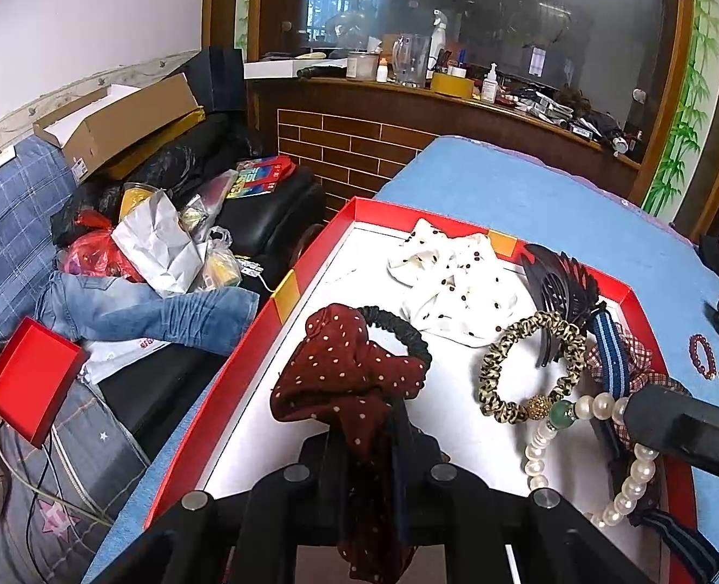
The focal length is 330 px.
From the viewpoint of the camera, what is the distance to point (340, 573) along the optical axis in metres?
0.10

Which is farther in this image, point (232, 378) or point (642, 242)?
point (642, 242)

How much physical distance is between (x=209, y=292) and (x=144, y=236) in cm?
18.6

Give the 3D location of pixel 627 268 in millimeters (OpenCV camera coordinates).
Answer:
(334, -39, 318)

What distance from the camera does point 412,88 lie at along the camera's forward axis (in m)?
0.72

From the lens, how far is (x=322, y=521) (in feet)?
0.21

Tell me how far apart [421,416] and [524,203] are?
1.204 feet

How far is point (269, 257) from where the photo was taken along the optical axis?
2.786 feet

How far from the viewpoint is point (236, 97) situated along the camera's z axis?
0.97 meters

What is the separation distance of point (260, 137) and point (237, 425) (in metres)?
1.15

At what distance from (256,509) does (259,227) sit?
2.721 feet

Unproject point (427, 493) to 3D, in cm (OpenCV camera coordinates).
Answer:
(1.7, 5.0, 7.0)

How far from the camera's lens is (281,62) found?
2.631ft

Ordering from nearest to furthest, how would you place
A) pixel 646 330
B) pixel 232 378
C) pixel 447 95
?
1. pixel 232 378
2. pixel 646 330
3. pixel 447 95

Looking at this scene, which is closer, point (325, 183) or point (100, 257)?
point (100, 257)

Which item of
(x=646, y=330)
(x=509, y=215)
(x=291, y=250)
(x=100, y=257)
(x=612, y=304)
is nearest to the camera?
(x=646, y=330)

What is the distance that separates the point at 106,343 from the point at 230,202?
0.50 metres

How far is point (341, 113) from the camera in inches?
33.90

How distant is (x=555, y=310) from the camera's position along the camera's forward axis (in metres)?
0.19

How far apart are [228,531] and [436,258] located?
17.3 centimetres

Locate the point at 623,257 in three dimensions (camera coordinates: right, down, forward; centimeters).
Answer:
(34.9, -5.6, 33.9)

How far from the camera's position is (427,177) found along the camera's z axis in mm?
427

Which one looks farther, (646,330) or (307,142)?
(307,142)
